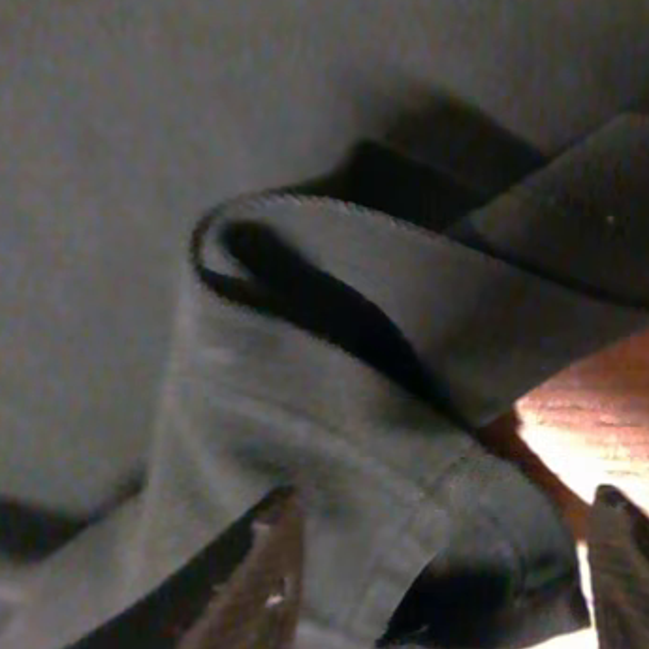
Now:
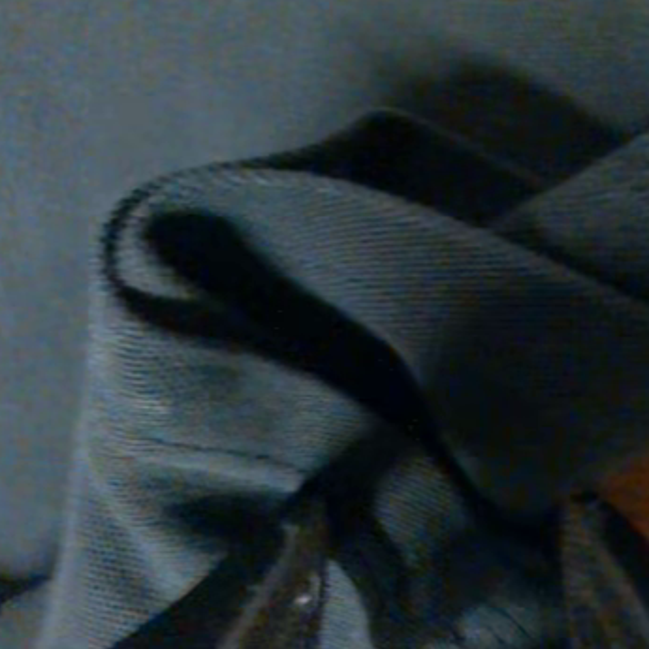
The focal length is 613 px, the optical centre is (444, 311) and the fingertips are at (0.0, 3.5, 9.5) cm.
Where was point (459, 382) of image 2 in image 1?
[430, 336]
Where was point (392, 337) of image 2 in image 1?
[384, 306]
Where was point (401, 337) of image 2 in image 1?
[390, 306]
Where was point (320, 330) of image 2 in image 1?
[336, 303]
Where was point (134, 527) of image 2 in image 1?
[203, 457]
